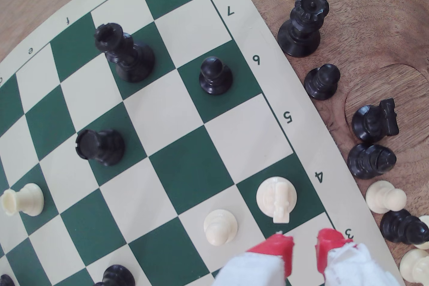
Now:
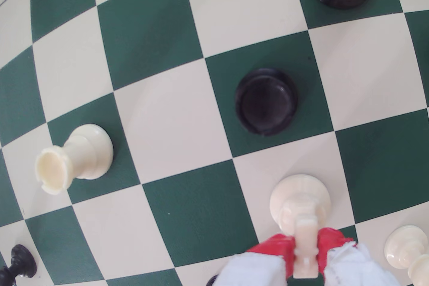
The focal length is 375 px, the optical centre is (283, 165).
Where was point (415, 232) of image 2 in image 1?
[221, 212]
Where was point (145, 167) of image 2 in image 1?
[59, 203]
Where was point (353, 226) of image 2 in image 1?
[177, 217]
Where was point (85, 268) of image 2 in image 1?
[41, 280]
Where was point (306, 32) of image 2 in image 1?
[122, 102]
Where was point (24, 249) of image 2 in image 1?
[7, 276]
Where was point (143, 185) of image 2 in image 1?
[60, 214]
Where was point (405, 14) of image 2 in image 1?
[178, 69]
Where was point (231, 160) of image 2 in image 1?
[98, 188]
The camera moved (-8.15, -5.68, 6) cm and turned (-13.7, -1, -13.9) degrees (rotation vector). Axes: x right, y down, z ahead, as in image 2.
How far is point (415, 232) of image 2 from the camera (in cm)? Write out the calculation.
Match in image 1: (221, 212)
Lens distortion: too large to triangulate
Depth ~ 13.8 cm
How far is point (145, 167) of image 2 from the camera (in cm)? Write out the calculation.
Match in image 1: (59, 203)
Lens distortion: too large to triangulate
Depth ~ 13.1 cm
